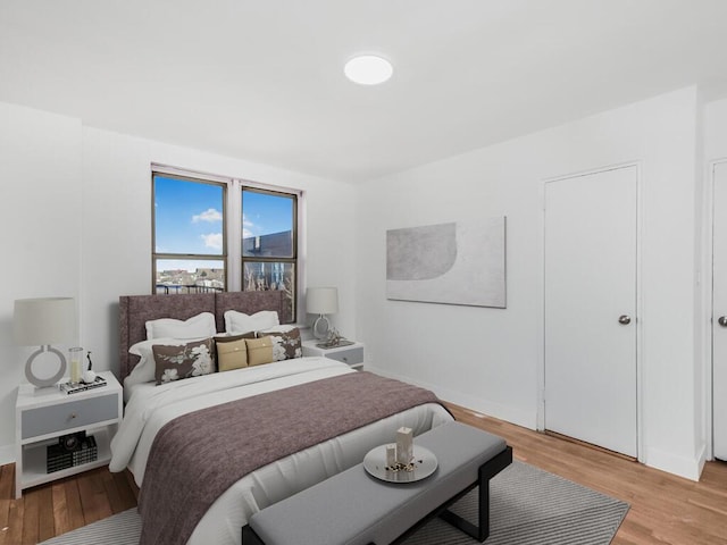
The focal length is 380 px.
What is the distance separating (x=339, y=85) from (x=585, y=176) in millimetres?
1992

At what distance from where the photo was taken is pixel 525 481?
8.20 feet

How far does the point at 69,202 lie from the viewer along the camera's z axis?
2896mm

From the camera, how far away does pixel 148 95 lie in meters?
2.57

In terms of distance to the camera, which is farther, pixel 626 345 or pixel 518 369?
pixel 518 369

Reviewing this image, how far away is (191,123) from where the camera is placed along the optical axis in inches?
119

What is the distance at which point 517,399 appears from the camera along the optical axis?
3402 millimetres

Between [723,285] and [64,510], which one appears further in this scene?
[723,285]

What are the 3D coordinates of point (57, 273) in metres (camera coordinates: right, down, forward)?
(-2.27, 0.00, 2.85)

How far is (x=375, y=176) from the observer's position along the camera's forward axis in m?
4.64

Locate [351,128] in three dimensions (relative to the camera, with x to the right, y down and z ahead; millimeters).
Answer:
(-98, -1183, 3162)

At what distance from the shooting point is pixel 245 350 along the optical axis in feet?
10.3

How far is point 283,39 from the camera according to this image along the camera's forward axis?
1.96 m

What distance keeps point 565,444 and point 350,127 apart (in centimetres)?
304

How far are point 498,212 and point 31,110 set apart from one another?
3746 mm

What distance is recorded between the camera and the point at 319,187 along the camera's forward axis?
4625 millimetres

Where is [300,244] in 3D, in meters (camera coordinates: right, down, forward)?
(-0.74, -0.33, 4.52)

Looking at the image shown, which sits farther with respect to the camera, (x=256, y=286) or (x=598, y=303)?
(x=256, y=286)

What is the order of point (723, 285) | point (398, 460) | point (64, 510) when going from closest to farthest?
point (398, 460) < point (64, 510) < point (723, 285)

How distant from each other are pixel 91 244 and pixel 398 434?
2.87 m

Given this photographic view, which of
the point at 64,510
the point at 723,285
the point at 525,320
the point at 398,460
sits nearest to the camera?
the point at 398,460

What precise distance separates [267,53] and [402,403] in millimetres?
2177

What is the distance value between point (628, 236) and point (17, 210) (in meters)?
4.32
